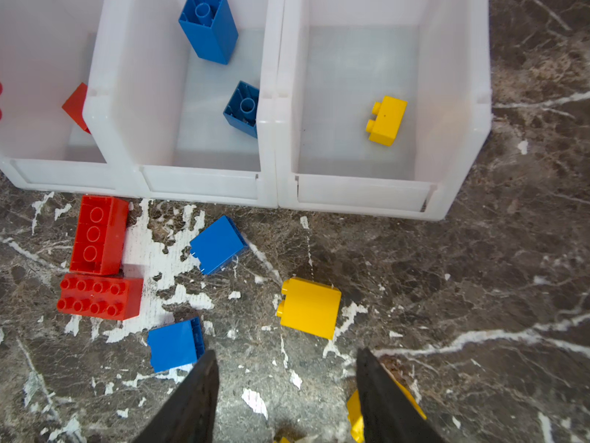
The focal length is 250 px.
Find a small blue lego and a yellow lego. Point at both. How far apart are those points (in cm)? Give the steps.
Small blue lego: pixel (219, 243), depth ≈ 21.1 cm
Yellow lego: pixel (389, 111), depth ≈ 20.3 cm
Offset in the image plane ≈ 17.3 cm
Depth offset = 21.1 - 20.3 = 0.8 cm
Total distance = sqrt(offset in the image plane^2 + depth offset^2) = sqrt(17.3^2 + 0.8^2) = 17.3 cm
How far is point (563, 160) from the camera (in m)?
0.20
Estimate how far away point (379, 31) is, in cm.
22.9
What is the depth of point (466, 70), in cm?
14.3
